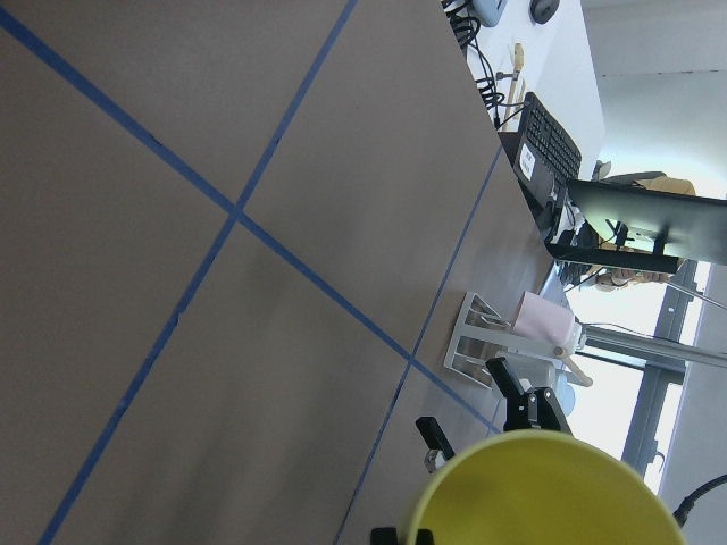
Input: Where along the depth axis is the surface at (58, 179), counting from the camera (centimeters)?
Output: 35.5 centimeters
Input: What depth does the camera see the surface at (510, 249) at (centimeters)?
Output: 100.1 centimeters
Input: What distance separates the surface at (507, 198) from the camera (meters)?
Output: 0.947 meters
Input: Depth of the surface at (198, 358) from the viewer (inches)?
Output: 18.5 inches
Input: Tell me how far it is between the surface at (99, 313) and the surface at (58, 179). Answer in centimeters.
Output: 10.1 centimeters
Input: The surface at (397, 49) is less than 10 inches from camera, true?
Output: nope
